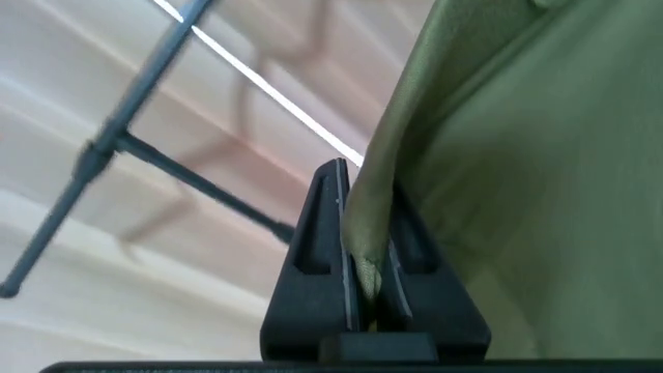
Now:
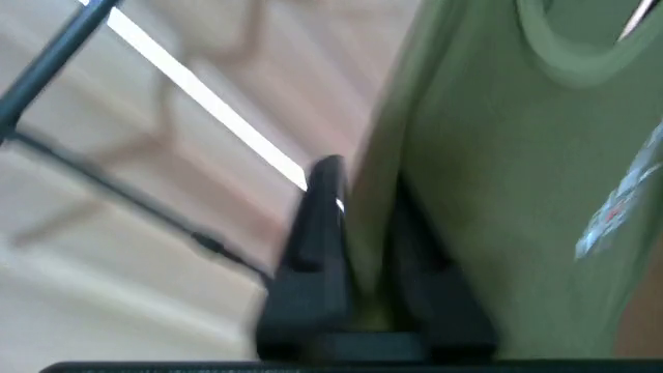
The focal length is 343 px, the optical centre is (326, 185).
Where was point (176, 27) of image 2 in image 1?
[251, 35]
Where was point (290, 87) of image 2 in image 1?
[356, 81]
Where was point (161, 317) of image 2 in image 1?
[244, 306]
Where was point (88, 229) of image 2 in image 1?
[182, 226]
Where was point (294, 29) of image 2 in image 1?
[358, 24]
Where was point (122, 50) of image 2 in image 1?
[206, 61]
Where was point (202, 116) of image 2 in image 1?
[276, 116]
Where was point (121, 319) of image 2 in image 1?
[211, 308]
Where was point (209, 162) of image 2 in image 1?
[283, 159]
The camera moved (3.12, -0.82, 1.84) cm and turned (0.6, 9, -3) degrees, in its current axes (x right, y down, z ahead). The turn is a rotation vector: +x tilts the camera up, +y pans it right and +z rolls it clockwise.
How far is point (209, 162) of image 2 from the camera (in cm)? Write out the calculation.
In image 1: (283, 159)
Lens distortion: small
With the camera's turn undone = (283, 159) rotated by (-0.6, -9, 3) degrees = (228, 158)
Shift in x = 228 - 209 = 19 px
Pixels from centre = 228 - 326 = -98 px
Depth = (focal length * move right - pixels from centre * move ahead) / shift = (343 * 3.12 - (-98) * 1.84) / 19 = (1070.16 - (-180.32)) / 19 = 1250.48 / 19 = 65.8 cm
